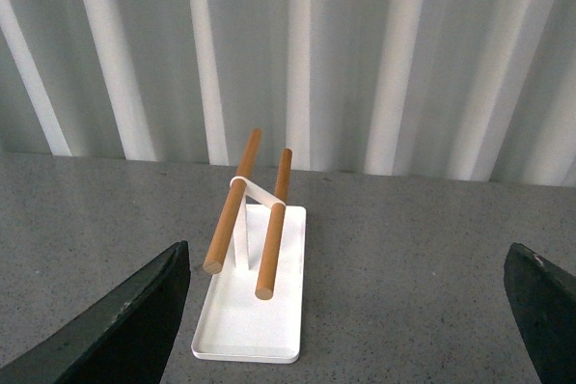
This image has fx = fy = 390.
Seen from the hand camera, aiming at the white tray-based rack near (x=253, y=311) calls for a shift down.
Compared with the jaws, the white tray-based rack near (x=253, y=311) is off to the left.
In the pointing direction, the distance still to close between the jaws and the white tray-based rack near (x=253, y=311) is 22.1 centimeters.
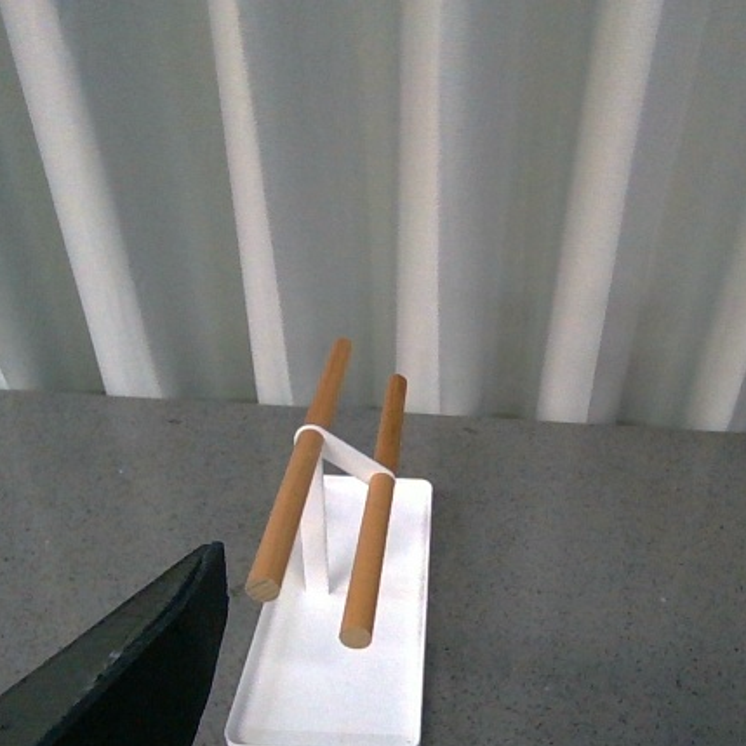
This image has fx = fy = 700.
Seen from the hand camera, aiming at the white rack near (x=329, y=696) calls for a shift down.
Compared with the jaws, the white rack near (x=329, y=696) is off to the left.
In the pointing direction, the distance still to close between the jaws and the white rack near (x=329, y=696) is 19.9 centimeters.
